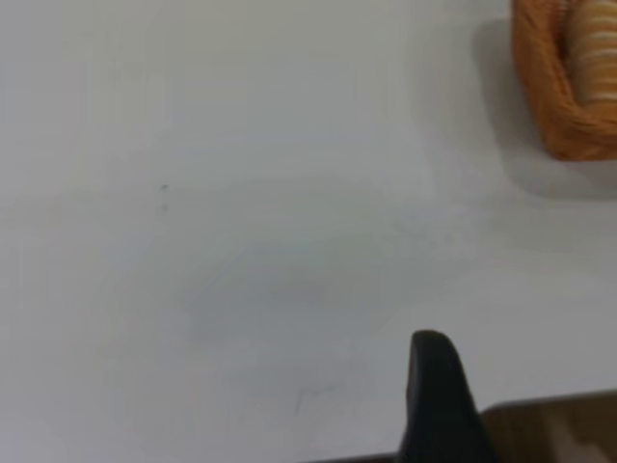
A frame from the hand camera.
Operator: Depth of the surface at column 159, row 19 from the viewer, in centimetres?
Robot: Somewhere near 57.6 cm.
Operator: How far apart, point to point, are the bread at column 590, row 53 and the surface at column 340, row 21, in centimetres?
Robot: Estimated: 22.8 cm.
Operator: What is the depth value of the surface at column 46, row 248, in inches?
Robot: Looks like 18.2 in.
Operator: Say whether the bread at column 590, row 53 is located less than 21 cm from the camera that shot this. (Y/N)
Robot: N
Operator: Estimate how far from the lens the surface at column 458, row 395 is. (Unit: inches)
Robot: The camera is 3.9 in from the surface at column 458, row 395.
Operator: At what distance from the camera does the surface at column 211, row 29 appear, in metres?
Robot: It's roughly 0.571 m from the lens.
